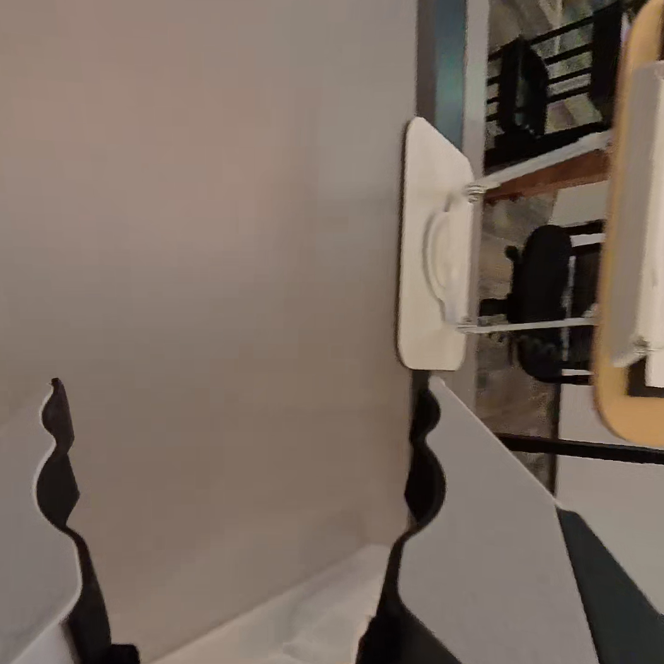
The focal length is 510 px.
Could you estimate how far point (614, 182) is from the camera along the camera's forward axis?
458mm

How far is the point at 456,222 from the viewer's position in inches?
23.34

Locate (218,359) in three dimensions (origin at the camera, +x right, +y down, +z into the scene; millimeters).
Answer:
(-71, 20, 298)

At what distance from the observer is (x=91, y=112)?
0.24m

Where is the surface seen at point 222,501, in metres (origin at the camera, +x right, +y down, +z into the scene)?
(-0.070, 0.107, 0.293)

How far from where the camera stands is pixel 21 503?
74mm

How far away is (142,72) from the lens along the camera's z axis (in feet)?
0.87

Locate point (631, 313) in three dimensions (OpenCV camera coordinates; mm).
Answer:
(211, -4, 430)

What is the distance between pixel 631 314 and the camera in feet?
1.41

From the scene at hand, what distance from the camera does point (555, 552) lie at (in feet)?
0.27

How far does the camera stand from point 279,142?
358mm

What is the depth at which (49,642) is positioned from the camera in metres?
0.05
